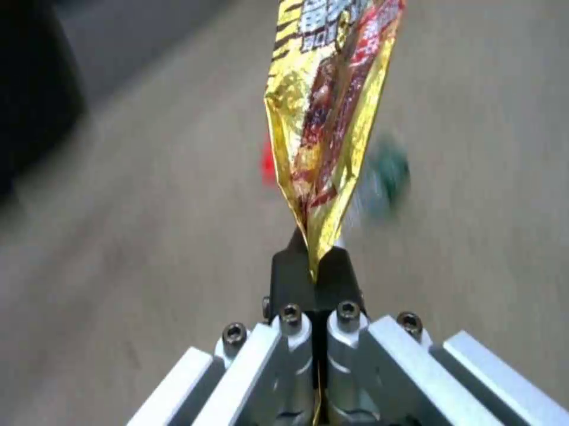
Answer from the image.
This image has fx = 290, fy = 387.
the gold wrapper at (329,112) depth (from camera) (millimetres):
120
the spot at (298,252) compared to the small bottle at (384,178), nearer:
spot at (298,252)
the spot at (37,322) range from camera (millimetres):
418
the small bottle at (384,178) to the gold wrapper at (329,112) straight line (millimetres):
289
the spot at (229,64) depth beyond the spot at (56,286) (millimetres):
360
